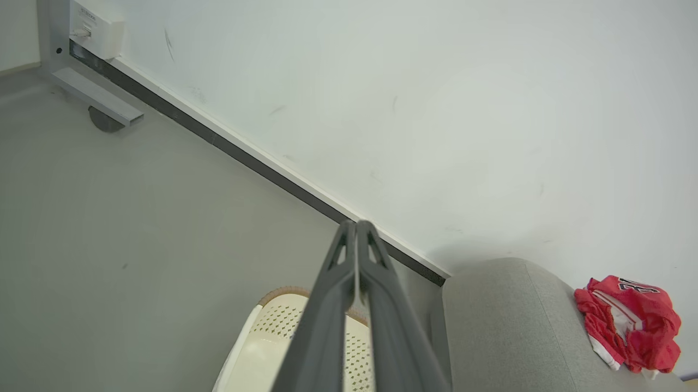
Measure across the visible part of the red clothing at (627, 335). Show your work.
Physical size: about 16.6 cm
Edges: (627, 280), (627, 366)
Size in the image = 366 - 280 = 86 px
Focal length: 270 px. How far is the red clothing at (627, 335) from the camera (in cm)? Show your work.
Distance from the camera = focal length * physical size / size in the image = 270 * 16.6 / 86 = 52.1 cm
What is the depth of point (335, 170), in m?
0.713
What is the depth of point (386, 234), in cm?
81.7
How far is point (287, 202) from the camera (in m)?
0.750
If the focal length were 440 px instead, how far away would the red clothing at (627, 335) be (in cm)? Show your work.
Distance from the camera = focal length * physical size / size in the image = 440 * 16.6 / 86 = 84.9 cm
